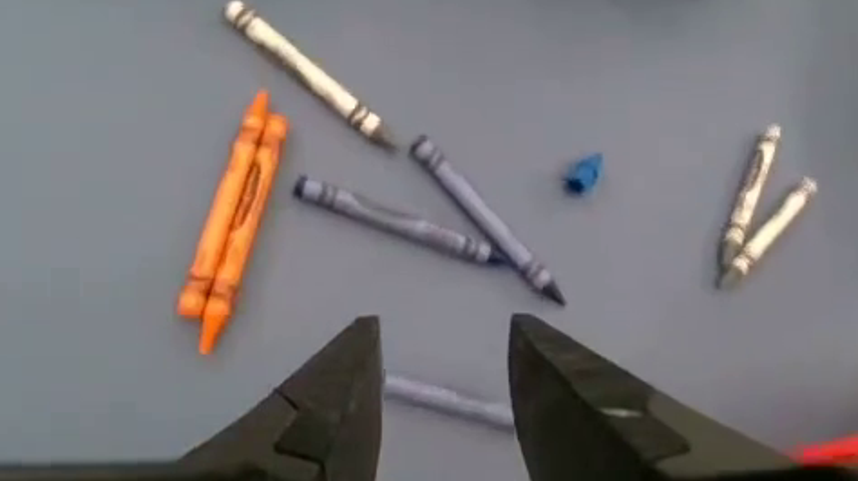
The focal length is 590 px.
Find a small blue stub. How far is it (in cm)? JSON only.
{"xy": [581, 176], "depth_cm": 25.9}
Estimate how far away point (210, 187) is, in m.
0.221
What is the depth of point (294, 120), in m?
0.238
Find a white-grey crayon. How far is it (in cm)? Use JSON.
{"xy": [766, 145], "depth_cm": 30.3}
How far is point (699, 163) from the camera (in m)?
0.294
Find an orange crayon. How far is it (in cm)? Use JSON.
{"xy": [210, 245], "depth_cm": 20.7}
